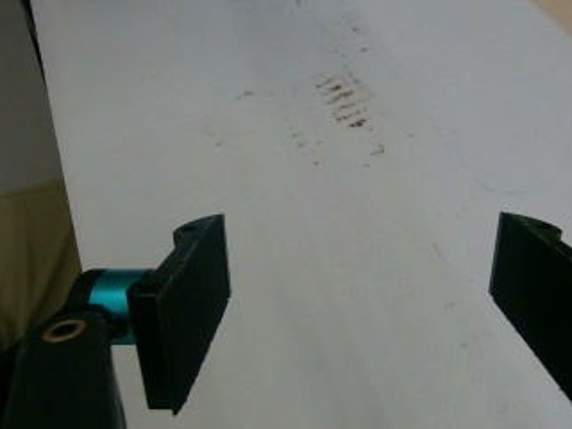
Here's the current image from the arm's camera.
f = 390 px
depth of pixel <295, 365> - 24.6 cm
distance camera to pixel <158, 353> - 7.0 cm
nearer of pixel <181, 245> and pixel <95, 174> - pixel <181, 245>
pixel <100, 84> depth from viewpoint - 36.4 cm
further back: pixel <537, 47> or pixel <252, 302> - pixel <537, 47>
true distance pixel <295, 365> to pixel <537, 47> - 38.9 cm
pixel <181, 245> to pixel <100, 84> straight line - 33.6 cm
